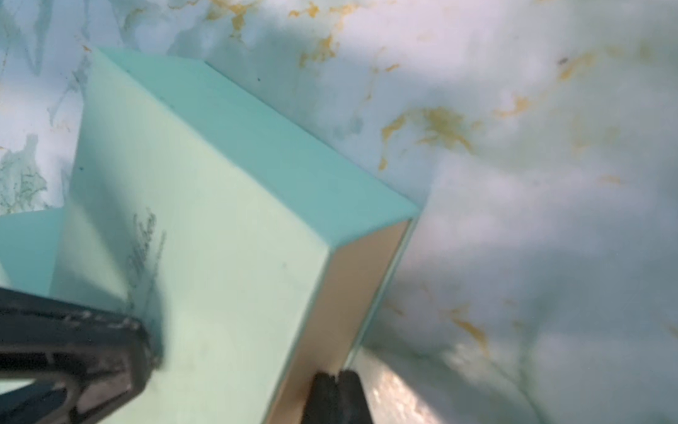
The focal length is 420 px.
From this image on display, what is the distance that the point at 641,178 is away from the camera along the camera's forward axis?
7.6cm

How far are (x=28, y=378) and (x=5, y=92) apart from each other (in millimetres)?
219

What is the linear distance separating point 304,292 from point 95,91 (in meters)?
0.081

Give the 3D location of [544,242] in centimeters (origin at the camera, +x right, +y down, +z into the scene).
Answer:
(4.0, 0.5, 8.6)

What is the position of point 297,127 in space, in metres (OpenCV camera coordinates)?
(-0.011, -0.022, 0.115)

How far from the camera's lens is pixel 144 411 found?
111 millimetres

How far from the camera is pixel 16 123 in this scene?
228 mm

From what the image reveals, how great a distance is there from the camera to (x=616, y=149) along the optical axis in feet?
0.255

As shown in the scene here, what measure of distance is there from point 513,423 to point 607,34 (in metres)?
0.073

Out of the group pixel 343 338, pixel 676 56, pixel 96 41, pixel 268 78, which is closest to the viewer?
pixel 676 56

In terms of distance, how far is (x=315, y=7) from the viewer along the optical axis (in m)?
0.109

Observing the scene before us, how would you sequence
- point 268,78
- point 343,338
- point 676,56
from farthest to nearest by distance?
1. point 268,78
2. point 343,338
3. point 676,56

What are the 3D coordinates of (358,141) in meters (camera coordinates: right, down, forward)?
(0.005, -0.017, 0.106)

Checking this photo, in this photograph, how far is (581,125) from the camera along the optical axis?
8.0cm

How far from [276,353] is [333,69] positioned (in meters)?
0.065

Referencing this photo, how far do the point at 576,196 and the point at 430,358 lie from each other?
1.79 inches

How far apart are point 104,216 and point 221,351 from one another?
2.05 inches

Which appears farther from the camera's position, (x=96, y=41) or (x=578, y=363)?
(x=96, y=41)

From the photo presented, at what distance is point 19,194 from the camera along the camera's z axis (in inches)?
9.13

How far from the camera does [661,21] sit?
7.1 centimetres

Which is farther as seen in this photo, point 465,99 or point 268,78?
point 268,78

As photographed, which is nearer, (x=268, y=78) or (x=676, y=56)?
(x=676, y=56)

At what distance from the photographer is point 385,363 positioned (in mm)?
109
